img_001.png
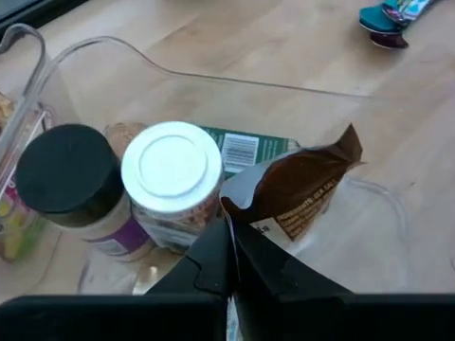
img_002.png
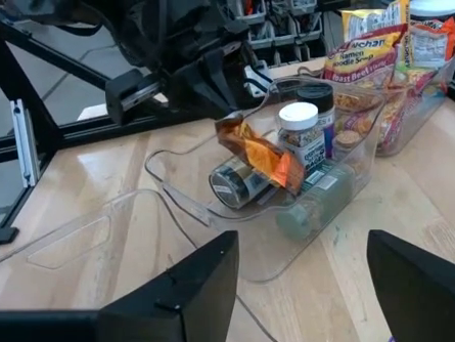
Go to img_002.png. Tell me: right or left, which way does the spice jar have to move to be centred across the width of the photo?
left

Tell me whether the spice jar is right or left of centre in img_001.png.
left

